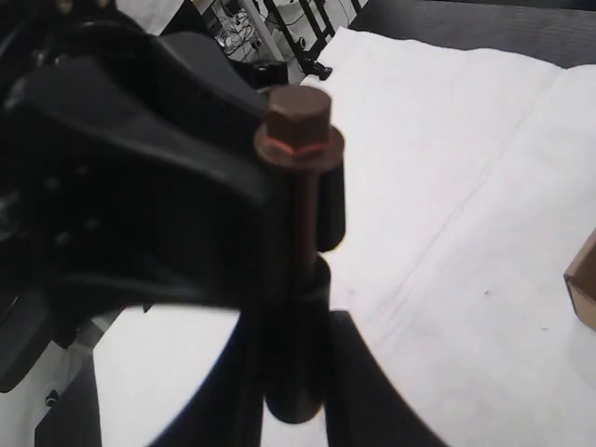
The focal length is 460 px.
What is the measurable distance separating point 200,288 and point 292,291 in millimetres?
29

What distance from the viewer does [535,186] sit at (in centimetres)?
35.8

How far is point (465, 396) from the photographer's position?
0.296 meters

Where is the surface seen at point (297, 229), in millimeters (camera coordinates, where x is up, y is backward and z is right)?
(-5, -88, -1)

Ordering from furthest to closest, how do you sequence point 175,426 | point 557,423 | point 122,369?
point 122,369
point 557,423
point 175,426

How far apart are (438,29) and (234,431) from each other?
23.98 inches

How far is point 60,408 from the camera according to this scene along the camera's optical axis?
57.3 centimetres

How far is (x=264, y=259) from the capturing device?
0.094 meters

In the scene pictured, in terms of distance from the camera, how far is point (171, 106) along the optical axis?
0.489 ft

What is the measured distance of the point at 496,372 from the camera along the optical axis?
0.294m

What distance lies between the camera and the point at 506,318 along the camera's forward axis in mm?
311

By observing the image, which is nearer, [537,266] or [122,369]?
[537,266]

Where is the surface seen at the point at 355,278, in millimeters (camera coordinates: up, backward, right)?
(-68, -414, 48)

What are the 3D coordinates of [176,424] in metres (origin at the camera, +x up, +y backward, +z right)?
(-0.036, -0.077, -0.021)

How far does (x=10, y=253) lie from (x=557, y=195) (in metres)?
0.345

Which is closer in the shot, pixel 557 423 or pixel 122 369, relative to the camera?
pixel 557 423

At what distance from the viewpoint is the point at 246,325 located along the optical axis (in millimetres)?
106

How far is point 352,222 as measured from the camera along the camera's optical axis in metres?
0.458

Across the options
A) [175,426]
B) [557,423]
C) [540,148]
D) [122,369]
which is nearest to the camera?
[175,426]

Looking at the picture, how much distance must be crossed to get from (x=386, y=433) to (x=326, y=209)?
0.148 ft

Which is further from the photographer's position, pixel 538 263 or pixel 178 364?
pixel 178 364

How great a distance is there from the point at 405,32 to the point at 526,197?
363mm

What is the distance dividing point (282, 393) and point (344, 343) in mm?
20
